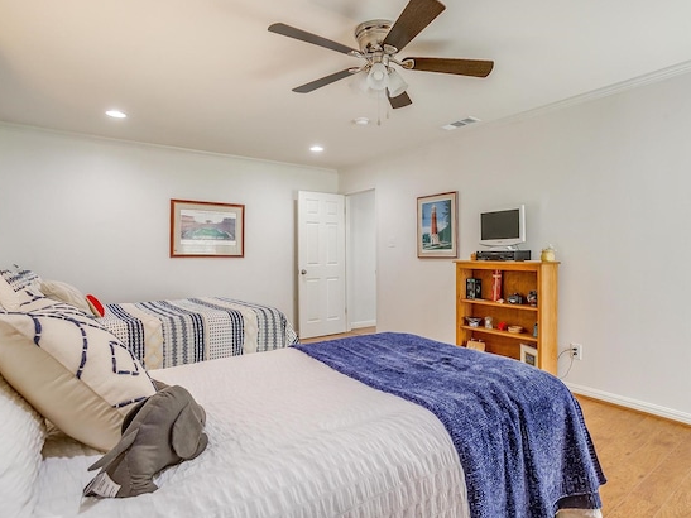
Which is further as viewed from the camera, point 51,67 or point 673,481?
point 51,67

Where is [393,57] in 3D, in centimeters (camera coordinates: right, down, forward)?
(30, -122, 233)

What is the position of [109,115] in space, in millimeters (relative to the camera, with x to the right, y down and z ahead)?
(-2118, -1292, 3606)

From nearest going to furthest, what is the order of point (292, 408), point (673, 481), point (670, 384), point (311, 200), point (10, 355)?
point (10, 355) < point (292, 408) < point (673, 481) < point (670, 384) < point (311, 200)

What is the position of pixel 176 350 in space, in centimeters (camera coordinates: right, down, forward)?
(-124, 68, 293)

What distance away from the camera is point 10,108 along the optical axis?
347 centimetres

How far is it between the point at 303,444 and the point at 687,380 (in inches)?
116

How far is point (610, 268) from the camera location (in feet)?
9.68

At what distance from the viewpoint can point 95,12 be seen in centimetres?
208

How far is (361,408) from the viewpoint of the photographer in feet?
4.20

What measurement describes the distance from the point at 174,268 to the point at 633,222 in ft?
15.2

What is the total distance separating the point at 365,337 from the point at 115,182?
3623mm

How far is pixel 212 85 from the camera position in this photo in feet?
9.55

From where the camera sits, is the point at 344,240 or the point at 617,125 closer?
the point at 617,125

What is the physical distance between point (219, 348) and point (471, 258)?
8.00 ft

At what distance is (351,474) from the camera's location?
99 centimetres

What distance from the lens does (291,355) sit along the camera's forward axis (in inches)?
78.8

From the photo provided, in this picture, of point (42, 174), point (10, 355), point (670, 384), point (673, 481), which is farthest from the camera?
point (42, 174)

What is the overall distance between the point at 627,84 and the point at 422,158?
7.06ft

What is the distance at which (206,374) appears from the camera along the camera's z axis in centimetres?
170

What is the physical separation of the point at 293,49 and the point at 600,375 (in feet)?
11.0

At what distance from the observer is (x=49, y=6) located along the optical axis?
2044 mm

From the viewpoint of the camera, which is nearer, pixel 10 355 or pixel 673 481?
pixel 10 355
